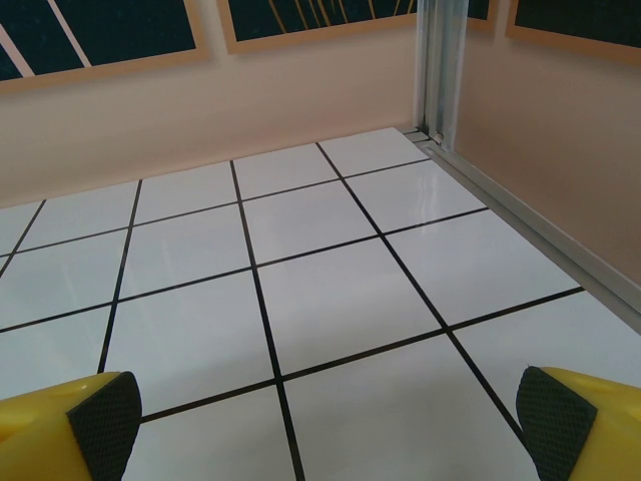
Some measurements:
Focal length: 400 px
Q1. Now find how far pixel (562, 16) is from pixel (425, 63). Answer in cm. Round it.
A1. 17 cm

Q2. depth of pixel (304, 74)
Answer in cm. Round it.
A2. 45 cm

Q3. Hey, which is nearer the camera, pixel (425, 63) or pixel (222, 246)?
A3. pixel (222, 246)

Q4. Compare pixel (434, 357) with pixel (562, 16): which one is closer to the camera?
A4. pixel (434, 357)

Q5. Between pixel (133, 309) and pixel (106, 391), which is at greater depth?
A5. pixel (133, 309)

Q6. How much distance lies between pixel (222, 246) and pixel (434, 357), point to point (cm)? Round it.
A6. 18 cm

Q7. Estimate how far pixel (133, 309) lies from pixel (106, 391) in the physical scene. Answer in cm. Round it.
A7. 21 cm

